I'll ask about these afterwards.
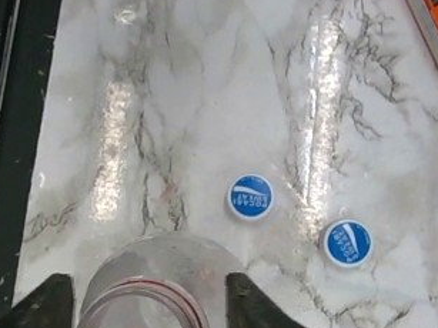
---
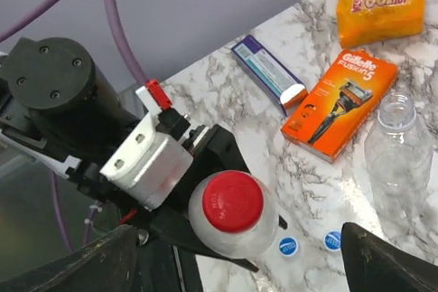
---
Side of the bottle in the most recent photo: right.
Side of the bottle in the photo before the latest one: left.
